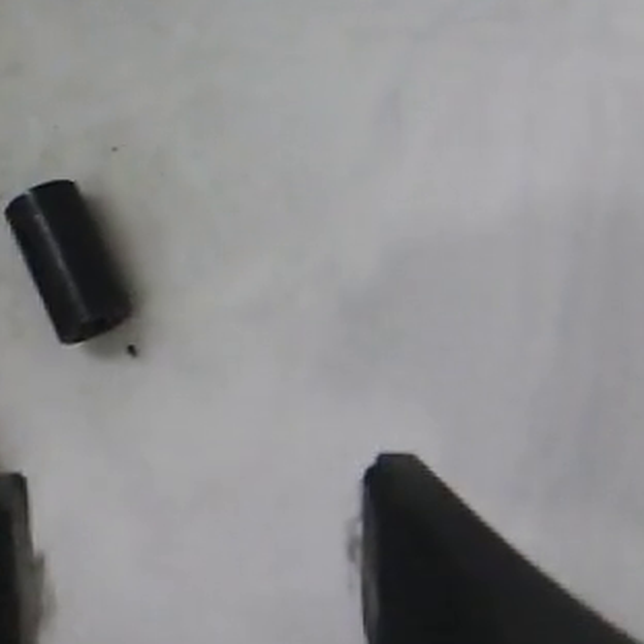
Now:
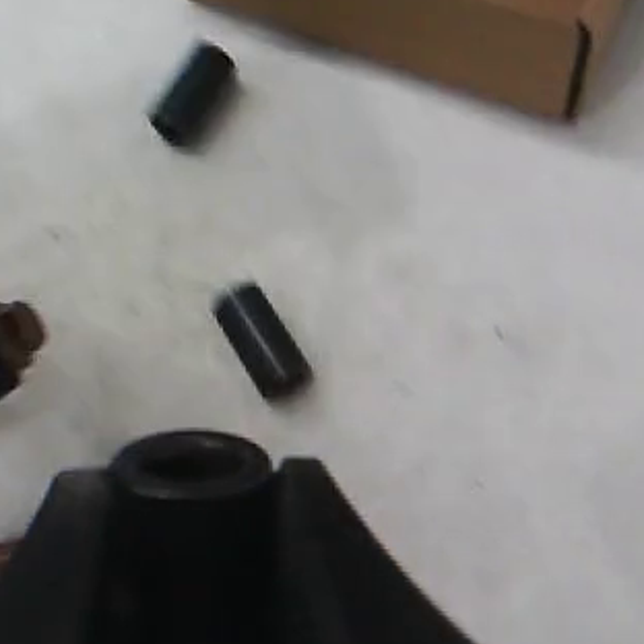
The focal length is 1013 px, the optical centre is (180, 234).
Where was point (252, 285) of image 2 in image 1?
out of view
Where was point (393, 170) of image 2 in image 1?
out of view
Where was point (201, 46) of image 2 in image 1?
out of view
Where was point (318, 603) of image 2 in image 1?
on the gripper
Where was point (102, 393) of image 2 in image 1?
out of view
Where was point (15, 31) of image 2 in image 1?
out of view
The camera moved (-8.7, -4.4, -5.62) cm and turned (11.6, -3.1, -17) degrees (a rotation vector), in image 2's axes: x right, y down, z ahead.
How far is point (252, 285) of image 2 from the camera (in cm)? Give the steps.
Match in image 1: out of view, so can't triangulate
Depth by eye ≈ 31.8 cm
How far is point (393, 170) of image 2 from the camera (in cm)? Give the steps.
Match in image 1: out of view, so can't triangulate
Depth by eye ≈ 33.5 cm
